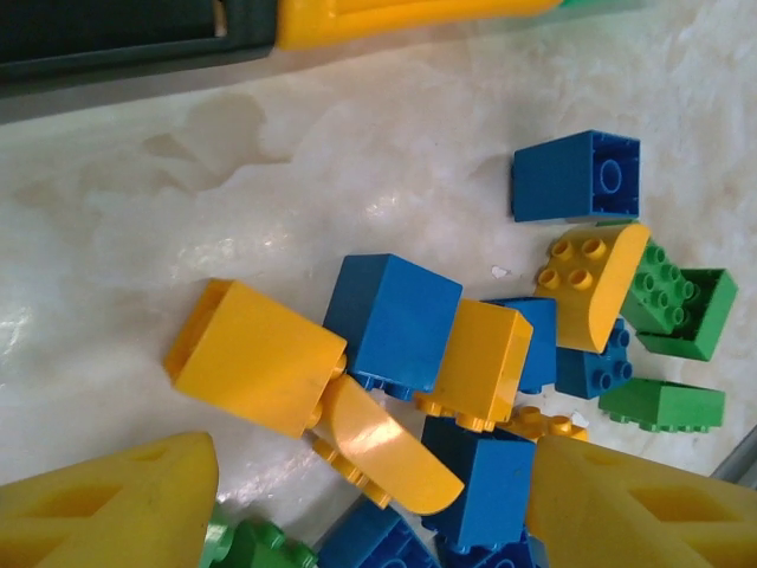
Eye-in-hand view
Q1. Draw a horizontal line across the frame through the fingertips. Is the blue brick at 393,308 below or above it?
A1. Above

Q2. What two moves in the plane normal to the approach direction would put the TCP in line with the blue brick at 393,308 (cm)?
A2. Right 0.6 cm; up 0.2 cm

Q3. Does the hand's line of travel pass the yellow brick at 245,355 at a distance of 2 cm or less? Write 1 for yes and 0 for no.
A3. 0

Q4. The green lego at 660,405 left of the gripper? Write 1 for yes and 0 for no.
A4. 0

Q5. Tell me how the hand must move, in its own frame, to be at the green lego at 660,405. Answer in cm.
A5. Right 13.8 cm; down 7.6 cm; forward 10.7 cm

